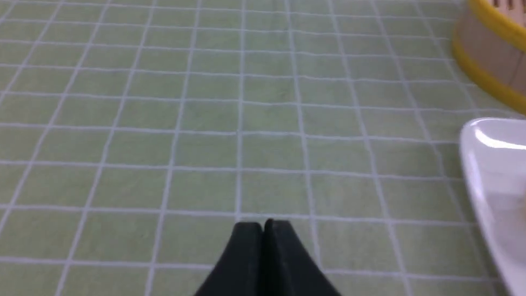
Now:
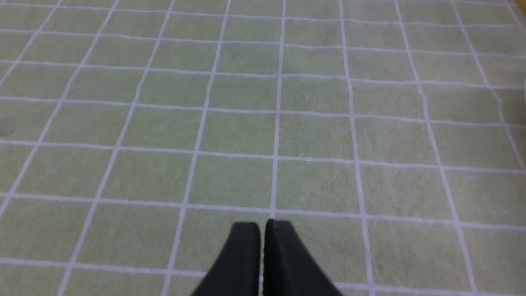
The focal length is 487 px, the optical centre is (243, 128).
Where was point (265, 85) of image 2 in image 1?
[226, 142]
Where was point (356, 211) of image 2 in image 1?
hidden
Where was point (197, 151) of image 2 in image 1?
[164, 210]
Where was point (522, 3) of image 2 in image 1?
[456, 59]
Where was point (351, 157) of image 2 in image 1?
[307, 212]
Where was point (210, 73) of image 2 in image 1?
[174, 132]
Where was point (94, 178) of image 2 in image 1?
[65, 241]
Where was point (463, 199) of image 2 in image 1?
[407, 250]
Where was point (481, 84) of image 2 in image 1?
[423, 139]
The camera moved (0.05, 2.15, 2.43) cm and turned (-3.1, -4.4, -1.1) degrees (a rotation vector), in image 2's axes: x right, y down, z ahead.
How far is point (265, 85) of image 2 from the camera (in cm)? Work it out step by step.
Same point in image 1: (226, 142)
Lens distortion: small
Without the rotation = (226, 142) rotated by (3.1, 4.4, 1.1) degrees = (263, 116)
Disparity in y = 116 - 85 = 31 px
Pixels from centre = 116 - 128 = -12 px
Depth = (focal length · move down - pixels from centre · move ahead) / disparity = (487 · 2.15 - (-12) · 2.43) / 31 = (1047.05 - (-29.16)) / 31 = 1076.21 / 31 = 34.7 cm
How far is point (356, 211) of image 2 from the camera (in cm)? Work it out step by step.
Same point in image 1: hidden, so can't triangulate
Estimated depth ≈ 26.7 cm
